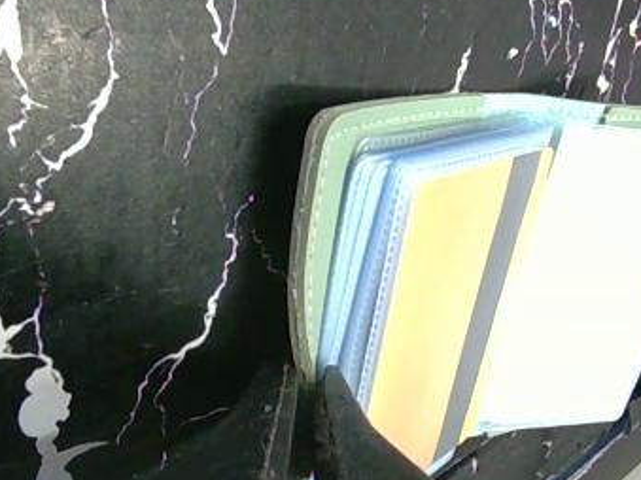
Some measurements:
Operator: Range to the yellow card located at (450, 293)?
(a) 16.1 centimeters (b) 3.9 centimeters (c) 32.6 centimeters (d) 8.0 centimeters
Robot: a
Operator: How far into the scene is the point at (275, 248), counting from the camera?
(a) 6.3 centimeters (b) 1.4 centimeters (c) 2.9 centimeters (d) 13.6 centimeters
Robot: d
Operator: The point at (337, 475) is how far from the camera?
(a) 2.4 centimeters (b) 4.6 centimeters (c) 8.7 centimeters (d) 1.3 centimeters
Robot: c
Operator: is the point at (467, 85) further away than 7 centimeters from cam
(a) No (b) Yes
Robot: b
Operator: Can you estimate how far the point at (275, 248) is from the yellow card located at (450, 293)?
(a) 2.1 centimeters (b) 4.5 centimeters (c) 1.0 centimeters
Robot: b
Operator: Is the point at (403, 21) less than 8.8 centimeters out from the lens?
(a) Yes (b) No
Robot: b
